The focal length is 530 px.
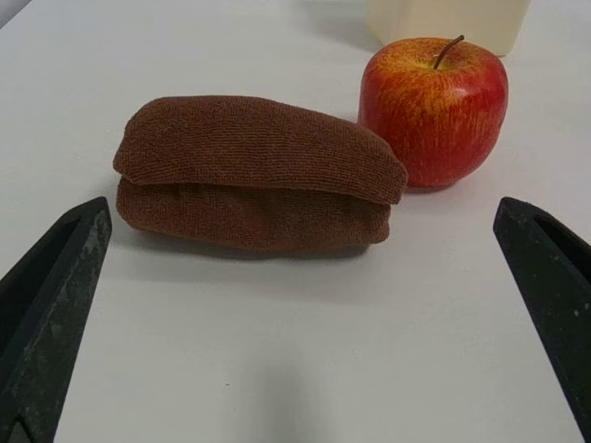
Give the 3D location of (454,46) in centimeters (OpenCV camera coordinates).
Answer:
(8.5, -9.3, 28.9)

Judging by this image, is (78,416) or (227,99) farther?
(227,99)

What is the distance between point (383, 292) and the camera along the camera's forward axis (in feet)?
0.804

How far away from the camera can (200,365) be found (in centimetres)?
20.9

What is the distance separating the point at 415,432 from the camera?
0.195m

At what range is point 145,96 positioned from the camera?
0.372 m

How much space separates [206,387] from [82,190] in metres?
0.145

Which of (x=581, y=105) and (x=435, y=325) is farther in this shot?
(x=581, y=105)

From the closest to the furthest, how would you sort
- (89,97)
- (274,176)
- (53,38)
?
1. (274,176)
2. (89,97)
3. (53,38)

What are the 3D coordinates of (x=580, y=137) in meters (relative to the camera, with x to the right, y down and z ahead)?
(0.188, -0.055, 0.361)

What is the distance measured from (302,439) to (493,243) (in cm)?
14.6

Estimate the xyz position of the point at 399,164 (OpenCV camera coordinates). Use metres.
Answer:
(0.042, -0.023, 0.220)

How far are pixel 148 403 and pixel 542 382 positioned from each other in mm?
154

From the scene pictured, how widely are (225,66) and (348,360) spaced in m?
0.277

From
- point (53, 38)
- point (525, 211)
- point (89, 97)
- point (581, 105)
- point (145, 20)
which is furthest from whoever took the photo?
point (145, 20)

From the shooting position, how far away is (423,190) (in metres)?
0.306

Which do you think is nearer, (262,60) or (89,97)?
(89,97)

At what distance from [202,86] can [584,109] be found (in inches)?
10.92

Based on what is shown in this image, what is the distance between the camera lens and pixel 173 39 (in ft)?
1.476

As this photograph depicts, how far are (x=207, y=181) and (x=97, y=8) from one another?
37.2cm

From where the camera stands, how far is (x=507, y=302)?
0.246m

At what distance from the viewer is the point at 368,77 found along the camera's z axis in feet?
0.932

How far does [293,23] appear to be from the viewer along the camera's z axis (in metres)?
0.492
